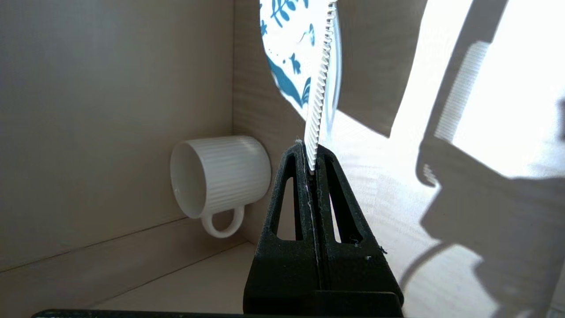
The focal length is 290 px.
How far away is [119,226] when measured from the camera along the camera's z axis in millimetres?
334

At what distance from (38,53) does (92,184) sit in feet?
0.432

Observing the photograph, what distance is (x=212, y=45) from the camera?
36.7cm

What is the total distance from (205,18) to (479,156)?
1.074 feet

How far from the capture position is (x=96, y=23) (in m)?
0.280

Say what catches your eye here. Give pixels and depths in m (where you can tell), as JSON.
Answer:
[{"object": "ribbed white mug", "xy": [220, 176], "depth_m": 0.314}, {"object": "white comb", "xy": [320, 83]}, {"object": "printed bag", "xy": [286, 48]}]

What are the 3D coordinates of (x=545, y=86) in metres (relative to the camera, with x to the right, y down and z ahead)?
(0.165, -0.047, 0.183)

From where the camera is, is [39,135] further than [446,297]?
Yes

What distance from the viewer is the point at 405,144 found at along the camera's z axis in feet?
0.806

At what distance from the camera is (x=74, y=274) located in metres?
0.293

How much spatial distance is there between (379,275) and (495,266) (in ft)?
0.649

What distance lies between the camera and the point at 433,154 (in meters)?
0.231

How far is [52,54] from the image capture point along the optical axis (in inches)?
10.31

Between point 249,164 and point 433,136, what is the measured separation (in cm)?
20.0

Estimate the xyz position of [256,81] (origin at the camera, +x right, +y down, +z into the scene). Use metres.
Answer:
(-0.037, -0.101, 0.368)

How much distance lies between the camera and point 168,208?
1.223 ft

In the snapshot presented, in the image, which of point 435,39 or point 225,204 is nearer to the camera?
point 435,39

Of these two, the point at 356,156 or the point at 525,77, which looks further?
the point at 356,156
